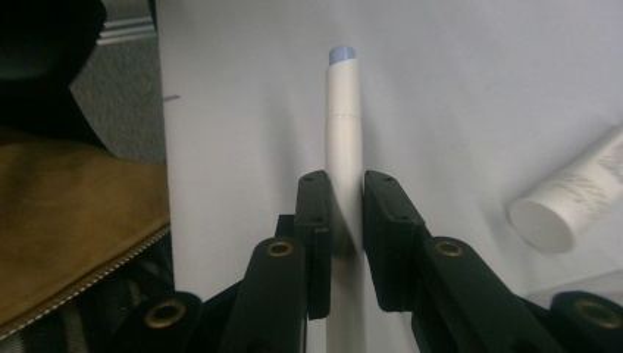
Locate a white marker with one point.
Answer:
[343,125]

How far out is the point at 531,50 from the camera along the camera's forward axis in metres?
0.184

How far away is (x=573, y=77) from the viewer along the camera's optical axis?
17.8 centimetres

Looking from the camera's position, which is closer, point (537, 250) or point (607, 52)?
point (537, 250)

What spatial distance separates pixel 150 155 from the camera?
33.66 inches

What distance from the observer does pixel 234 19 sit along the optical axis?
187mm

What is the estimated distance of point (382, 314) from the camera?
12.3 centimetres

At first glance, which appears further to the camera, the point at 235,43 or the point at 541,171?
the point at 235,43

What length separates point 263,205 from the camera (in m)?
0.148

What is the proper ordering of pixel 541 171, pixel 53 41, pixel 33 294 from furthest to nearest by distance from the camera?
pixel 53 41
pixel 541 171
pixel 33 294

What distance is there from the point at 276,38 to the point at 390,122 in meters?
0.081

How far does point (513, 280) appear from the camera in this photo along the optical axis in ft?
0.453

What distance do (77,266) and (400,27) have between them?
8.51 inches

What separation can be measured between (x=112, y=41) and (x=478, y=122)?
1.148 m

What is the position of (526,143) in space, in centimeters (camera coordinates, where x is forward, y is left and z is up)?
(16.2, -11.1, 1.7)

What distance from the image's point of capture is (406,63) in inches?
7.03

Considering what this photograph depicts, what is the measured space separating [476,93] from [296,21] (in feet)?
0.362

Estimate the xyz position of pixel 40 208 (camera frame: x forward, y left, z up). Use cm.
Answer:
(17.2, 14.7, -1.7)
